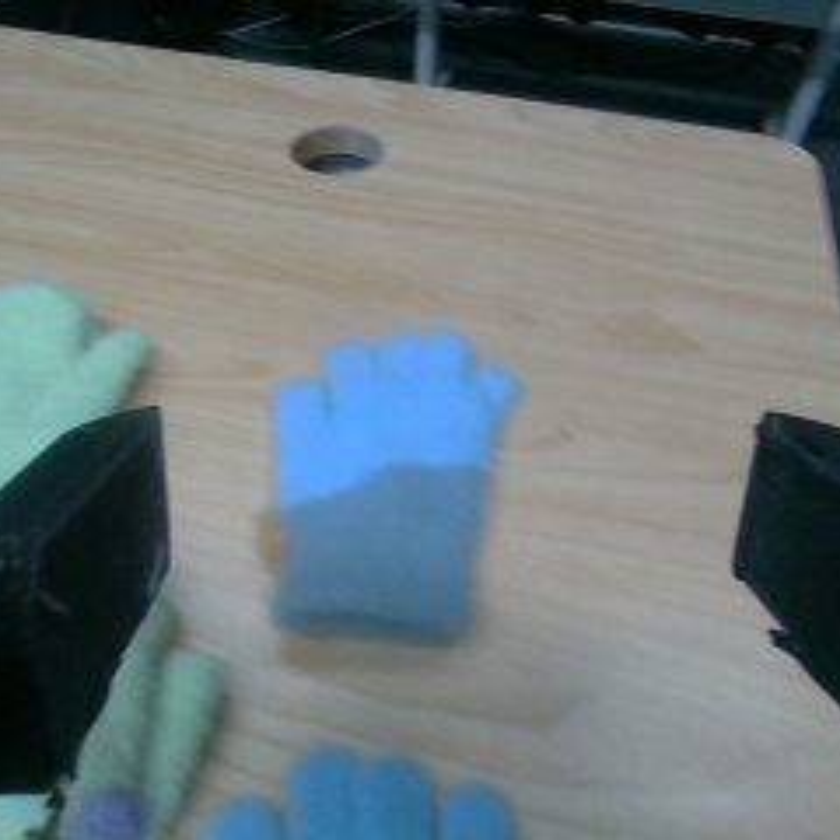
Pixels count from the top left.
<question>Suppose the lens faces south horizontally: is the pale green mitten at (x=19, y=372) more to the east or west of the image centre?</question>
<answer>East.</answer>
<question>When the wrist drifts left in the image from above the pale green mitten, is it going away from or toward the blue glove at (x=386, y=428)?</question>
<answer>Away from.</answer>
